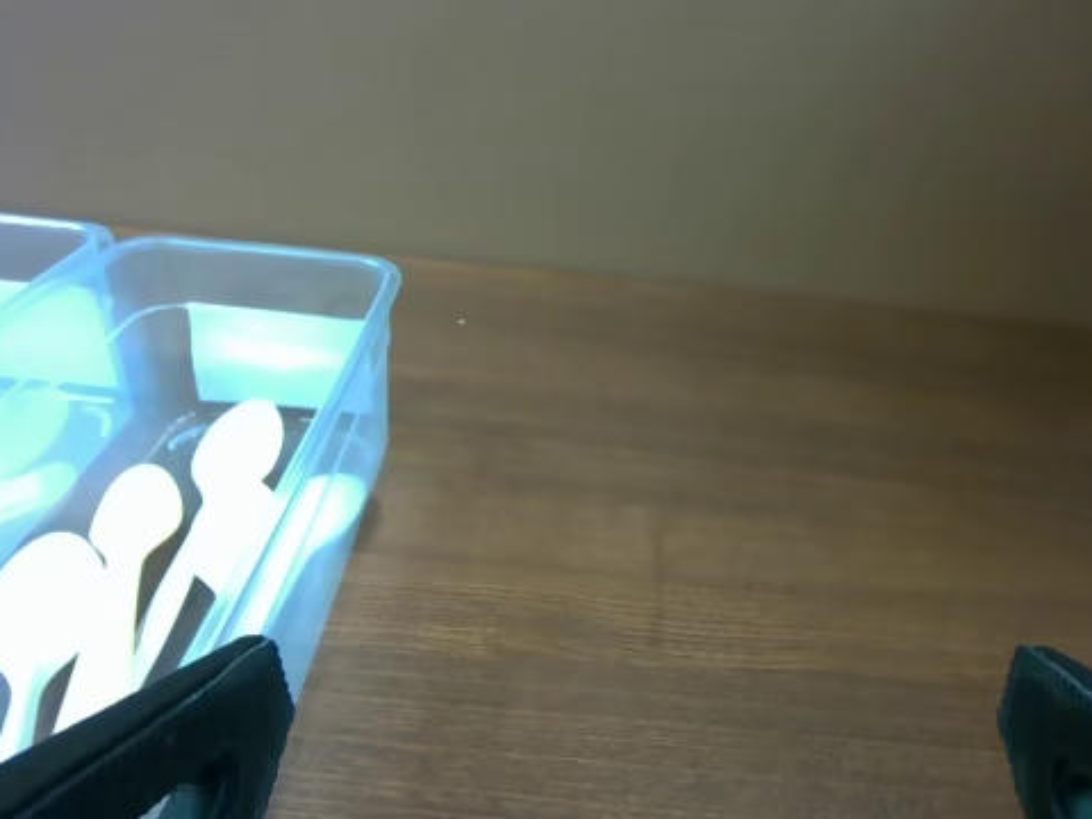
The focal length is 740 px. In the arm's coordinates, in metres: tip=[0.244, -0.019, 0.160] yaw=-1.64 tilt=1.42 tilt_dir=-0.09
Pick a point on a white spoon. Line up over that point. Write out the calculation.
White spoon: pixel (37, 613)
Where the gripper would land: below the image
Error right in the image ≈ -0.204 m
Error up in the image ≈ 0.124 m
Image right, in the arm's axes = (cos(yaw), sin(yaw)) = (cos(-1.64), sin(-1.64)) = (-0.069, -0.998)
Image up, in the arm's axes = (-sin(yaw), cos(yaw)) = (0.998, -0.069)
Move = error right × image right + error up × image up = -0.204 × (-0.069, -0.998) + 0.124 × (0.998, -0.069) = (0.138, 0.195) m
Goal = tip + move = (0.244, -0.019) + (0.138, 0.195) = (0.382, 0.176) m
Length of the move = √(0.138² + 0.195²) = 0.239 m
Lined up to begin with (within 0.02 m)? 0.239 ≥ 0.02, so no
